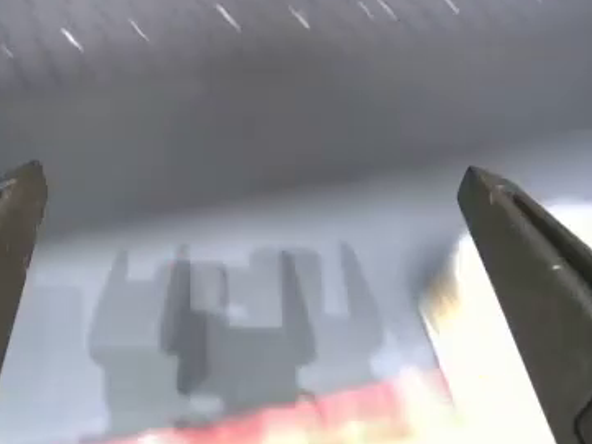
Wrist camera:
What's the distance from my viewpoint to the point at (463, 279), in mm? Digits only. 294
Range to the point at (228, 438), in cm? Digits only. 31.0
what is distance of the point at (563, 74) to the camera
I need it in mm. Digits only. 467
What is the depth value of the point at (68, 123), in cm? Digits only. 39.7
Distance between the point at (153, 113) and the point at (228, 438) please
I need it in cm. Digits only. 24.3
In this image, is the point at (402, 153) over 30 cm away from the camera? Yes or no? Yes
